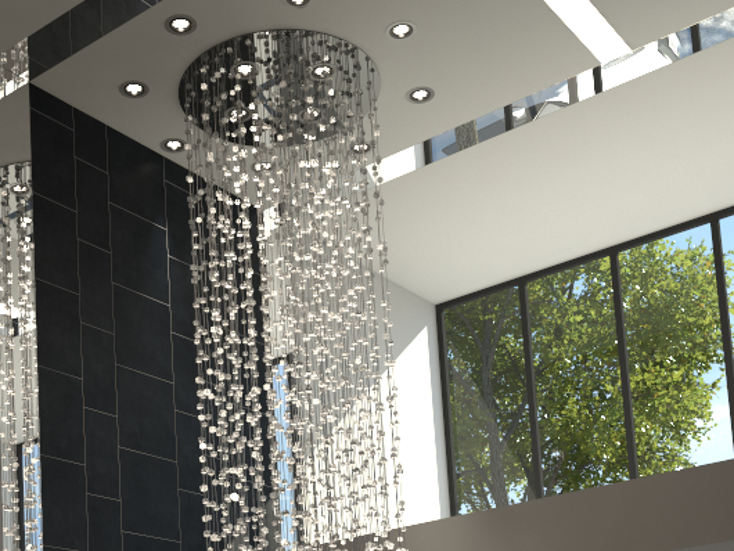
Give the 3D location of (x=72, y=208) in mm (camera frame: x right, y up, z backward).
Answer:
(-1889, 421, -8028)

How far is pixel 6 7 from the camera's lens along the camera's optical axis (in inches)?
292

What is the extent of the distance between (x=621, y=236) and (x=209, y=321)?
3863 mm

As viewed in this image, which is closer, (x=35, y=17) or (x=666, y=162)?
(x=35, y=17)

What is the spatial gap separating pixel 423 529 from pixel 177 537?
5.89 feet

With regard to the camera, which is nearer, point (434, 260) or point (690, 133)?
point (690, 133)

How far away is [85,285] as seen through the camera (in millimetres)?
7898

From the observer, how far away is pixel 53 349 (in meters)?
7.48

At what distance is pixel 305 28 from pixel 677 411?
453cm

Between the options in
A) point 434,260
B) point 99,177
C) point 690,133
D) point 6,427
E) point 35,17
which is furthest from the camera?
point 434,260

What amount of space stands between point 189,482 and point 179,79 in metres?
2.55

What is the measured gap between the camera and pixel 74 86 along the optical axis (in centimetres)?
816

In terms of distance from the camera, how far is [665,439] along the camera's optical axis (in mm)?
10162

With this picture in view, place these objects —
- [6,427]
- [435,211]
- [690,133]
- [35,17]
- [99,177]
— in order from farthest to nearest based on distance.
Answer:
[435,211]
[690,133]
[99,177]
[35,17]
[6,427]

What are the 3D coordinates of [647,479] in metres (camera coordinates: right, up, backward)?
(1.79, -1.27, -7.69)

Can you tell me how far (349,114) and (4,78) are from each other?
2131 millimetres

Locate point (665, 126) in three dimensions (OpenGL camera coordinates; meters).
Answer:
(2.09, 0.97, -9.27)

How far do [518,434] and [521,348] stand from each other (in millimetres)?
783

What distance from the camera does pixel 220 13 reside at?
765cm

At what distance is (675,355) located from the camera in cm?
1036

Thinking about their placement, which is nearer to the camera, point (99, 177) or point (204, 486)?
point (204, 486)

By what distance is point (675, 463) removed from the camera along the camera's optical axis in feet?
32.9

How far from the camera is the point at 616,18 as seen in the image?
26.5ft
